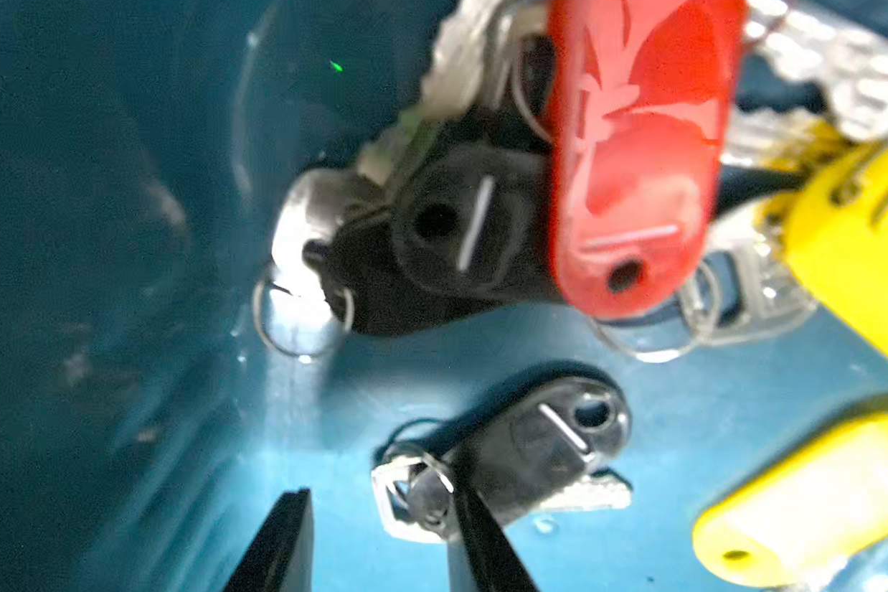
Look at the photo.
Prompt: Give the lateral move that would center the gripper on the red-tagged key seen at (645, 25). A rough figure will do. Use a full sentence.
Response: The lateral offset of the red-tagged key seen at (645, 25) from the gripper fingertips is 3 cm right.

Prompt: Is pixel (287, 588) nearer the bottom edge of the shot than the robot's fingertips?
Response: Yes.

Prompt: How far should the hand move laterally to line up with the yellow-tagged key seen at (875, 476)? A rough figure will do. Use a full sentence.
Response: The side-to-side move that centers the gripper on the yellow-tagged key seen at (875, 476) is 9 cm right.

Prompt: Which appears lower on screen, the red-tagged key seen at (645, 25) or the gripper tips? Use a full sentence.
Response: The gripper tips are lower in the shot.

